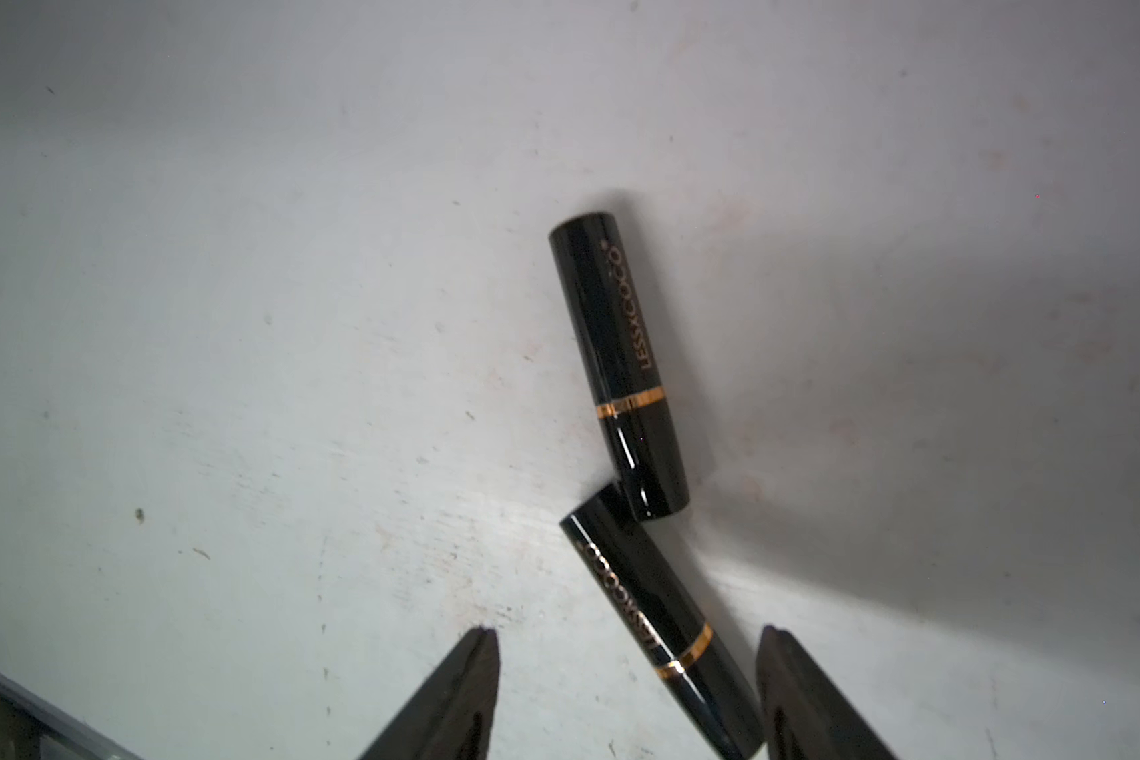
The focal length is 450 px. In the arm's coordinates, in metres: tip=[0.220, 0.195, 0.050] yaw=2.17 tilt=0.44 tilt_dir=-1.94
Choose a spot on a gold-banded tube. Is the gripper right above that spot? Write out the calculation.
Gold-banded tube: pixel (675, 668)
Going straight down, the gripper lands at: (652, 578)
Gap right in the image ≈ 0.007 m
Gap up in the image ≈ -0.023 m
Image right, in the arm's axes = (cos(yaw), sin(yaw)) = (cos(2.17), sin(2.17)) = (-0.564, 0.826)
Image up, in the arm's axes = (-sin(yaw), cos(yaw)) = (-0.826, -0.564)
Move = gap right × image right + gap up × image up = 0.007 × (-0.564, 0.826) + (-0.023) × (-0.826, -0.564) = (0.015, 0.019) m
New position = tip + move = (0.220, 0.195) + (0.015, 0.019) = (0.235, 0.214) m
Length of the move = √(0.015² + 0.019²) = 0.024 m
Lined up (within 0.02 m)? 0.024 ≥ 0.02, so no
